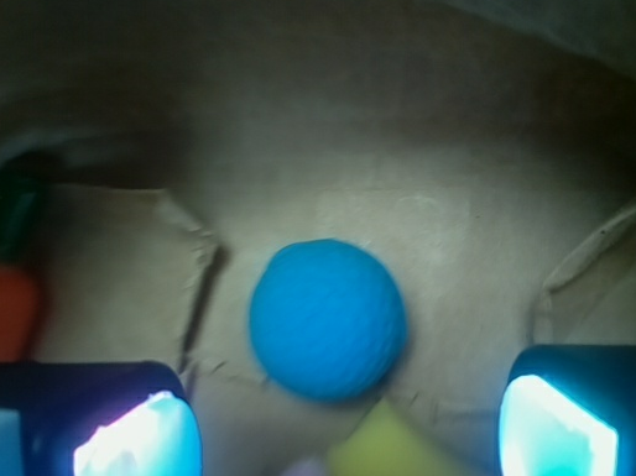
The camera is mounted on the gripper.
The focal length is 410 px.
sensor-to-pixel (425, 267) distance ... 0.124 metres
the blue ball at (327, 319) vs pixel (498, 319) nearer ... the blue ball at (327, 319)
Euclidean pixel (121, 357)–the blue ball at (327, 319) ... 0.083 metres
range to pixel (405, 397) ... 0.118 metres
